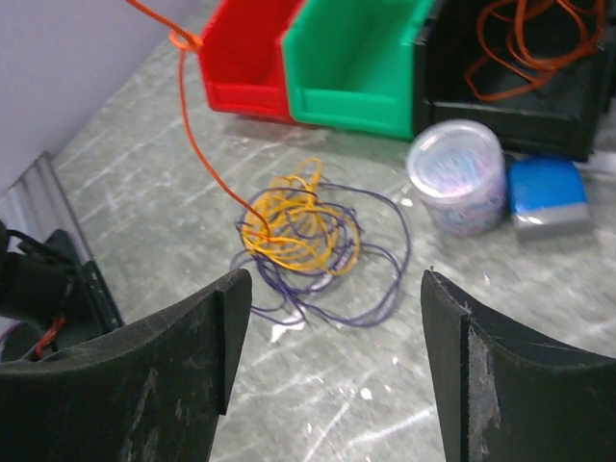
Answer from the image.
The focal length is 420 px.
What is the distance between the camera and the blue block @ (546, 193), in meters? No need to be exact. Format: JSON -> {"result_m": 0.24}
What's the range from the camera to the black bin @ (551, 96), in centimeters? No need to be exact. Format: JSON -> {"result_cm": 29}
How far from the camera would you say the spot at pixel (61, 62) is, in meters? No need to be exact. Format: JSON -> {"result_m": 0.61}
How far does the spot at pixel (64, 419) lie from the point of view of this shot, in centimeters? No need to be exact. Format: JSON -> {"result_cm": 6}
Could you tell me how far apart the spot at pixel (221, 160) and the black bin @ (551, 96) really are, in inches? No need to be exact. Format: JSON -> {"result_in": 12}
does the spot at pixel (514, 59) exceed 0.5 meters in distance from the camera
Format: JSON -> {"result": false}
